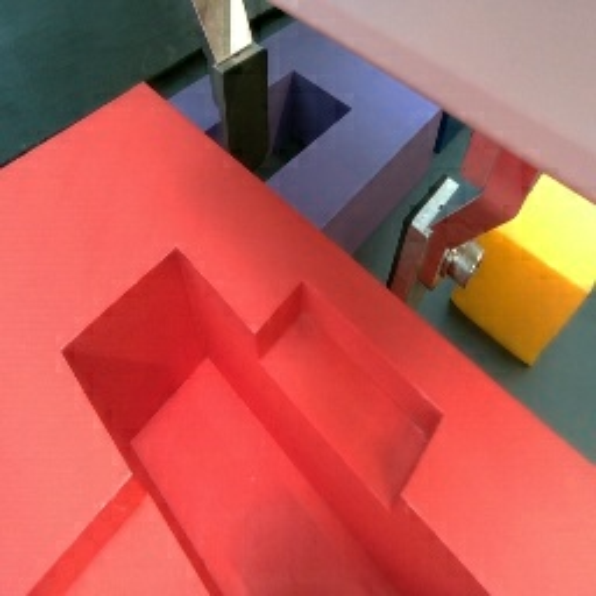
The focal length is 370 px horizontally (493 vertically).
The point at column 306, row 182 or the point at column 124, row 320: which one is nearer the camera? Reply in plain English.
I'd say the point at column 124, row 320.
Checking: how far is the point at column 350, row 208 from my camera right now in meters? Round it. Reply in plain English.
Somewhere near 0.15 m.
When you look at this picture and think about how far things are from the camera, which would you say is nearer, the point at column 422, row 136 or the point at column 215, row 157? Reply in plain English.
The point at column 215, row 157, it seems.
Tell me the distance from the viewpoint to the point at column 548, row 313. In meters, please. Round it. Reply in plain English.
I'd estimate 0.13 m.
